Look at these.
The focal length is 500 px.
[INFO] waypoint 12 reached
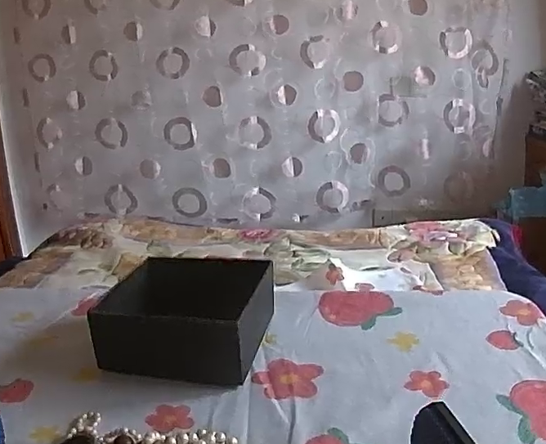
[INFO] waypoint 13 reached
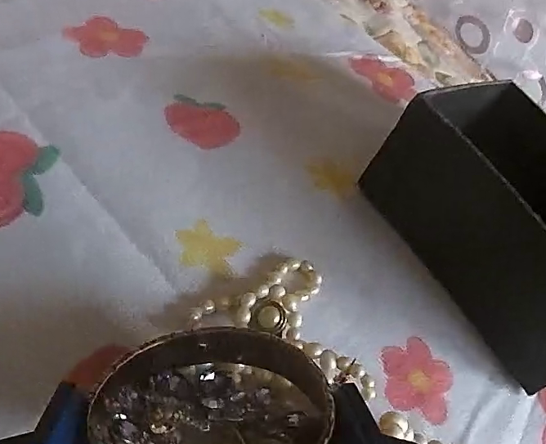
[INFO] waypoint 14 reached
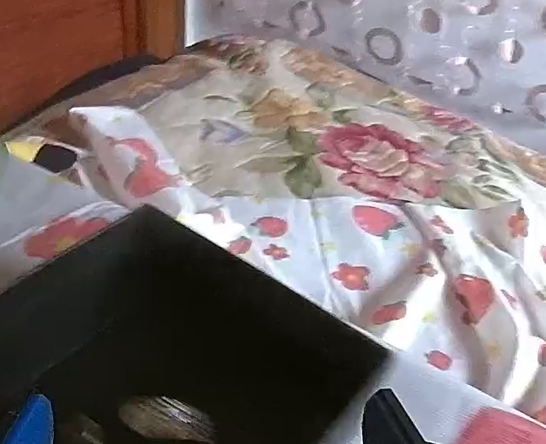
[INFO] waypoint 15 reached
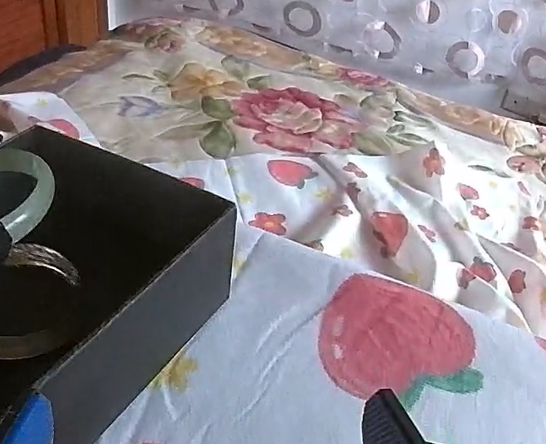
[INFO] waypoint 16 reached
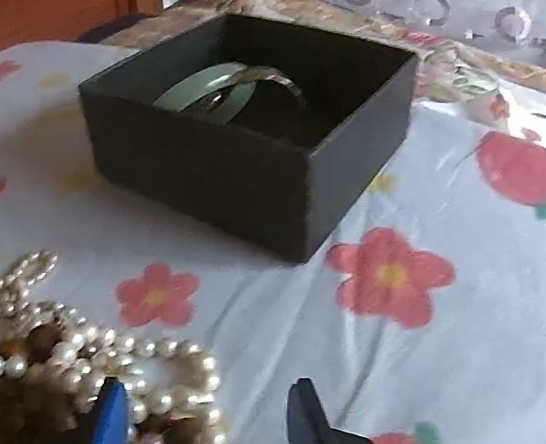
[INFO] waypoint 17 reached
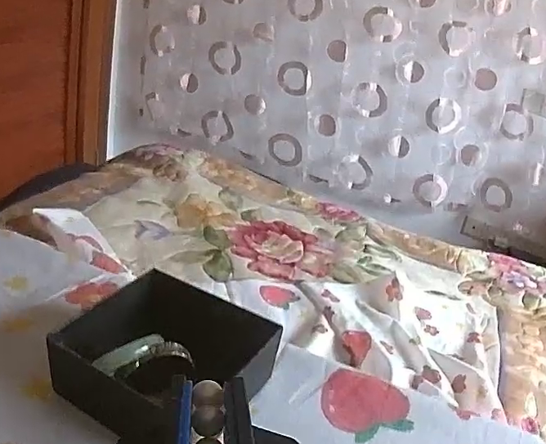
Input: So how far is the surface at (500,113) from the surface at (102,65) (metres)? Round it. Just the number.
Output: 1.8
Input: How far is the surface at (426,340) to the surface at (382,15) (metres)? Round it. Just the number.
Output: 1.4
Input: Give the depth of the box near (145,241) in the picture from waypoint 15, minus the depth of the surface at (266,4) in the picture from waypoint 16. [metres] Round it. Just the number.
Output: -1.0
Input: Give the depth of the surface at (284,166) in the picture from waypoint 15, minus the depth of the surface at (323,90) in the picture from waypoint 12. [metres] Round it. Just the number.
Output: -1.3
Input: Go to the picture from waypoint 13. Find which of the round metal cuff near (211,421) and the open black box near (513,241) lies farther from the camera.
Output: open black box
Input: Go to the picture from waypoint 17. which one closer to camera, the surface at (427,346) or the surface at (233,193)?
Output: surface at (427,346)
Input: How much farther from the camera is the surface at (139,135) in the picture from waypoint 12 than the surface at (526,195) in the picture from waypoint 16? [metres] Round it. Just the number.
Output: 2.0
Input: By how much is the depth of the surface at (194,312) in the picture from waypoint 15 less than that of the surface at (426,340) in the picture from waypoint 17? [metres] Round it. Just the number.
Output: 0.8
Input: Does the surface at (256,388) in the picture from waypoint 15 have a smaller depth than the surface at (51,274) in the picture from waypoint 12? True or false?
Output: True
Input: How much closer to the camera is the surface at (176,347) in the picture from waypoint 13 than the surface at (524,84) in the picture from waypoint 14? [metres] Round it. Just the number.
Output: 1.5
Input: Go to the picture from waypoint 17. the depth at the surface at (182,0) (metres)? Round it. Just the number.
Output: 2.1
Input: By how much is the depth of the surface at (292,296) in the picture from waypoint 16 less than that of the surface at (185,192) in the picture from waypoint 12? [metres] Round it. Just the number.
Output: 2.1
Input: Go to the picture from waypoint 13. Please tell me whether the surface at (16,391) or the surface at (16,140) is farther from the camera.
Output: surface at (16,140)
